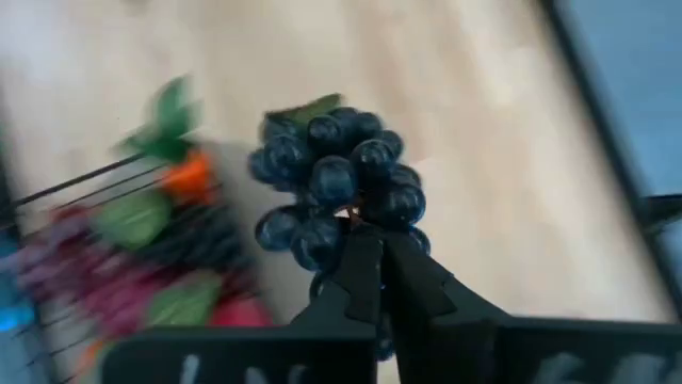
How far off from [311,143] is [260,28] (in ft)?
1.28

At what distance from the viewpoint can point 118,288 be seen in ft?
1.05

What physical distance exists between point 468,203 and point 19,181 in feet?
1.87

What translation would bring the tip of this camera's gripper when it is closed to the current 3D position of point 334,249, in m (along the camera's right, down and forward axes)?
(-0.012, 0.000, 0.005)

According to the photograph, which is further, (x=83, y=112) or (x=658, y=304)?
(x=83, y=112)

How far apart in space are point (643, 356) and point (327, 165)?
0.308 ft

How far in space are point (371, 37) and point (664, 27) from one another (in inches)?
14.71

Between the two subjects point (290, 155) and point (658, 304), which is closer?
point (290, 155)

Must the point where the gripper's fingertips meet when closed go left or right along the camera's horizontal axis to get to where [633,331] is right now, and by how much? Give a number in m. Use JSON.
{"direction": "right", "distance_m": 0.019}

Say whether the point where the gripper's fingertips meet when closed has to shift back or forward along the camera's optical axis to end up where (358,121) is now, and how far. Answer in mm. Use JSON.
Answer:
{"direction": "forward", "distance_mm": 25}

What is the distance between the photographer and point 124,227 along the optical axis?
1.003 ft

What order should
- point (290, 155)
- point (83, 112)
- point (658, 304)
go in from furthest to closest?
point (83, 112) > point (658, 304) > point (290, 155)

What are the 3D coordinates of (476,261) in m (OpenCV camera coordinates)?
(0.166, 0.083, 0.418)

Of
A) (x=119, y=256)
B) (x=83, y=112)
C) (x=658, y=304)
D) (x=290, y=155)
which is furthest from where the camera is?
(x=83, y=112)

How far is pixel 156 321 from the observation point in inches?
12.02

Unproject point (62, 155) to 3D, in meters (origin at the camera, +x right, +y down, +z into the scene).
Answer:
(-0.358, -0.049, 0.443)

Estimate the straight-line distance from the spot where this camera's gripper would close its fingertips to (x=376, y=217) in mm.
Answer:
14

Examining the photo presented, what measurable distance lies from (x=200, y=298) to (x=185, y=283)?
2.1 cm

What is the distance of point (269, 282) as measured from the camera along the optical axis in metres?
0.42

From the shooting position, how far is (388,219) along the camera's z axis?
4.59 inches

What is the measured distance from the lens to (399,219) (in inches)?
4.58

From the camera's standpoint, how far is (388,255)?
0.289ft

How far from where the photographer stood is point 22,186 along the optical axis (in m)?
0.44

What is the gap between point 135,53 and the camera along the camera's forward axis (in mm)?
453

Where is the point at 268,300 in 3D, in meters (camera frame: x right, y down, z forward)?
(-0.086, 0.129, 0.418)

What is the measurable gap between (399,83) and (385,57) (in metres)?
0.04
